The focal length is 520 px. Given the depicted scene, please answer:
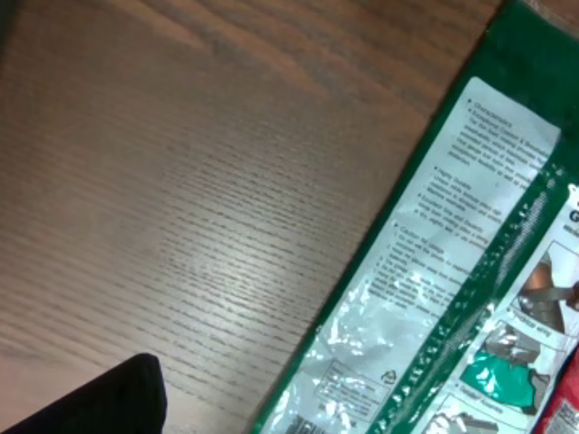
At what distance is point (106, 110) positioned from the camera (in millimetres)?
265

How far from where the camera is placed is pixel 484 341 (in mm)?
255

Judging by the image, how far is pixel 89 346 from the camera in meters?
0.298

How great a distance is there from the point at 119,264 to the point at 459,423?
7.66 inches

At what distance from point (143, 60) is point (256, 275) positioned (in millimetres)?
119

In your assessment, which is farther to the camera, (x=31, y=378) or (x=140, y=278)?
(x=31, y=378)

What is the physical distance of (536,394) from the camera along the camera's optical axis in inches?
10.10

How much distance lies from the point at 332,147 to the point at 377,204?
37 millimetres

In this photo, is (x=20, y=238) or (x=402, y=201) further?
(x=20, y=238)

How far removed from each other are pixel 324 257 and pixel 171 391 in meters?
0.113

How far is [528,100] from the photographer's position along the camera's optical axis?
235 mm

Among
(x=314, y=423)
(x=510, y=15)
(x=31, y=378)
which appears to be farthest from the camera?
(x=31, y=378)

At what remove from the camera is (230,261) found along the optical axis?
10.91 inches

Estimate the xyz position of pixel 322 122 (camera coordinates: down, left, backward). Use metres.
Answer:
(-0.046, -0.017, -0.255)

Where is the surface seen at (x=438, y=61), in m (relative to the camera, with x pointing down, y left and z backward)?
(-0.075, -0.071, -0.241)

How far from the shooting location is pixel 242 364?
291 mm

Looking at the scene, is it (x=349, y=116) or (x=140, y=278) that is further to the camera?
(x=140, y=278)

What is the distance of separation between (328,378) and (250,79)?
15.8 centimetres

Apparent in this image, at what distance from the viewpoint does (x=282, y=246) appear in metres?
0.272

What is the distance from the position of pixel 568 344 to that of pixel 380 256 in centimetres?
10.6

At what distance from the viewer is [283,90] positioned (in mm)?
253

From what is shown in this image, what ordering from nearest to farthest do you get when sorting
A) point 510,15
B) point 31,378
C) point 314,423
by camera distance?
point 510,15 → point 314,423 → point 31,378

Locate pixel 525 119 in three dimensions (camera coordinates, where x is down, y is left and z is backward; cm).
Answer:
(-4.7, -11.3, -23.6)
